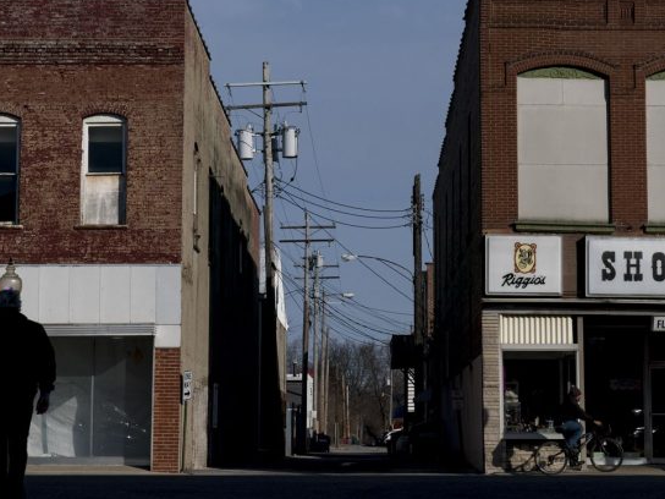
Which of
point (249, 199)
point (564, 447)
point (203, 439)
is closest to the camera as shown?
point (564, 447)

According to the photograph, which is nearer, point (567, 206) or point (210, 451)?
point (567, 206)

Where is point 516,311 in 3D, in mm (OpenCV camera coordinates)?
(3580, 1202, 28244)

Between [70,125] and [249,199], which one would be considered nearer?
[70,125]

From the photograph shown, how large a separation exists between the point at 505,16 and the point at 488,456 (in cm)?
863

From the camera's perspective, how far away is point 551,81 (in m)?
28.6

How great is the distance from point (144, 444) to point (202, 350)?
4.39 metres

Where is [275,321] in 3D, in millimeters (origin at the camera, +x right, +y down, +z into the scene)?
(-2178, 2742, 55857)

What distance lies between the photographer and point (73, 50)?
93.2ft

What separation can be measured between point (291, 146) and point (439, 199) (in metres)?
5.43

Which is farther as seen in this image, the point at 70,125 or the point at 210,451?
the point at 210,451

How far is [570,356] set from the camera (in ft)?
94.3

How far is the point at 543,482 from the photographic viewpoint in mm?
15199

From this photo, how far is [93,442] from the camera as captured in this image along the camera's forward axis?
28.4 metres

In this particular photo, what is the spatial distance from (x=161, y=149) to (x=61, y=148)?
194cm

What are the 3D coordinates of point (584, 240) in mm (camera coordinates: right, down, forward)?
(4880, -177, 28021)

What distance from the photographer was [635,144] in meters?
28.3

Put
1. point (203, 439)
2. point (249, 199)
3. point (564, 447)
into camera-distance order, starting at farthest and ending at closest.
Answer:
point (249, 199), point (203, 439), point (564, 447)

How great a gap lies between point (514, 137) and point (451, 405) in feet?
40.8

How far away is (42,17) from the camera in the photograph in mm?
28555

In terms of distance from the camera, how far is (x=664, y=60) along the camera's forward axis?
28.6m

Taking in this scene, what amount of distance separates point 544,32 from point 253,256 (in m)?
22.5

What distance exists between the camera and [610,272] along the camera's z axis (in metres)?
28.1
